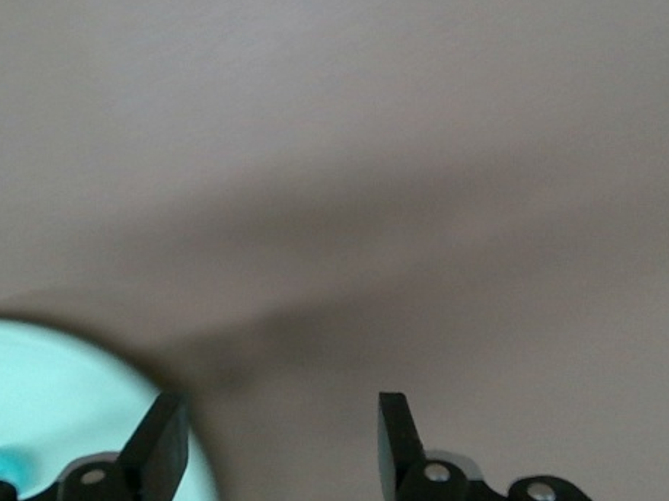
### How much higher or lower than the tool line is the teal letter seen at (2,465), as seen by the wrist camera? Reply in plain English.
6.4cm down relative to the gripper axis.

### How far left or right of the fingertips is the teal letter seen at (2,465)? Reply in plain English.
Looks like 13.4cm to the left.

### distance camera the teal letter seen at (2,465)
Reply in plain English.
25.7cm from the camera.

